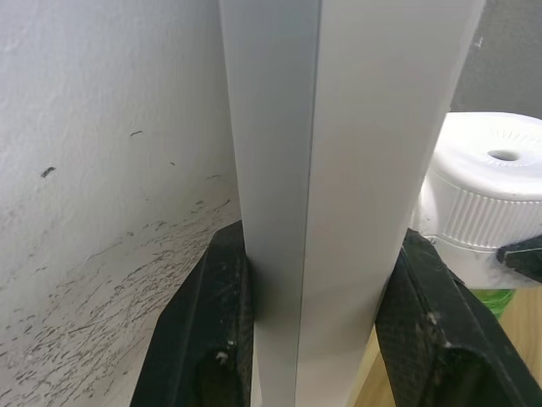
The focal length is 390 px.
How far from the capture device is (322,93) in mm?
49

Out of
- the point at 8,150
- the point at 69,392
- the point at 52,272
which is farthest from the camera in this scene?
the point at 69,392

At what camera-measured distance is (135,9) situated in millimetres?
79

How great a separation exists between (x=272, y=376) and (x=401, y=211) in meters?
0.061

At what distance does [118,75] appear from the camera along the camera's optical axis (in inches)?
3.20

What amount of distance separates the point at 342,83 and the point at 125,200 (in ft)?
0.224

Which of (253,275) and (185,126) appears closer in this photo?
(253,275)

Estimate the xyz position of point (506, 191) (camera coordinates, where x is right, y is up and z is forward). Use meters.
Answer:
(0.059, 0.003, 0.095)

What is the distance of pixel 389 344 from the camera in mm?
72

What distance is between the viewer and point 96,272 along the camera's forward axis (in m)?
0.103

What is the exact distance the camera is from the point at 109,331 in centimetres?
11.9

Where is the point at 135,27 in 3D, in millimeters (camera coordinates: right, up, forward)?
(-29, 37, 81)

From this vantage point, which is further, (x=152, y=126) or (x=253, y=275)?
(x=152, y=126)

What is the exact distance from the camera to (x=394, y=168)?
5.5 cm

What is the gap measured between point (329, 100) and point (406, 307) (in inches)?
1.49

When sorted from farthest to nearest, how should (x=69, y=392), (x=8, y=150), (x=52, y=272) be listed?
(x=69, y=392), (x=52, y=272), (x=8, y=150)

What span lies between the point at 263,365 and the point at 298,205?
5.6cm

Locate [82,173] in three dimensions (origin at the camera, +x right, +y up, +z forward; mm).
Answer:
(-41, 7, 84)

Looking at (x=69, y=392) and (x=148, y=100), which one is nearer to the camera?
(x=148, y=100)

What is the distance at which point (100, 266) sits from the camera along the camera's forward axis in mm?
103

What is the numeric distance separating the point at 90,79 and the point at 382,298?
73mm

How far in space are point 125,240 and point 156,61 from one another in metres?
0.047

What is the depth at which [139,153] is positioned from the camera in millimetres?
94
